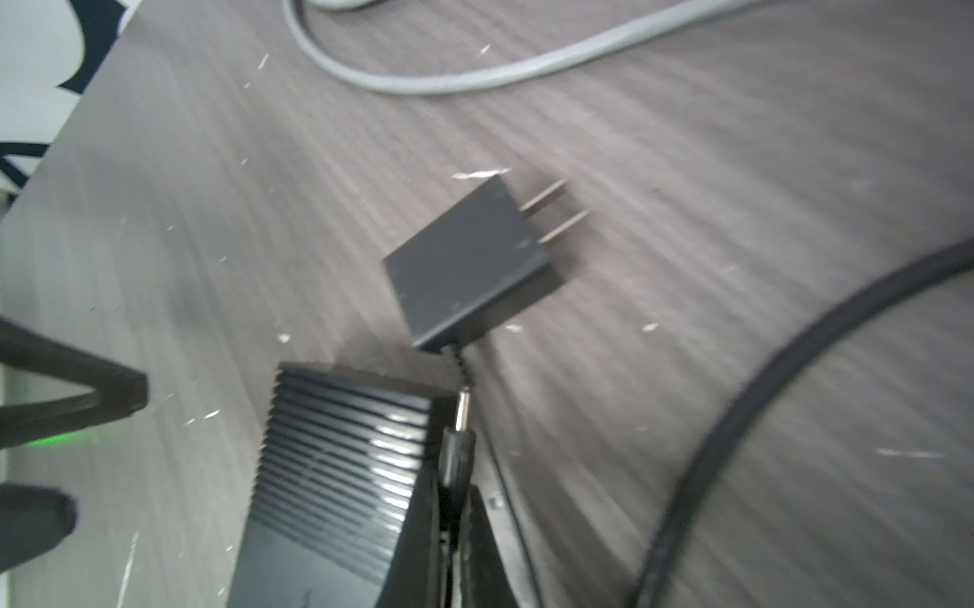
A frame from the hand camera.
The displacement from the fingertips to the plug @ x=457, y=452 in the end-effector frame is 1 millimetre to the left, 22 millimetres up and 4 millimetres back.
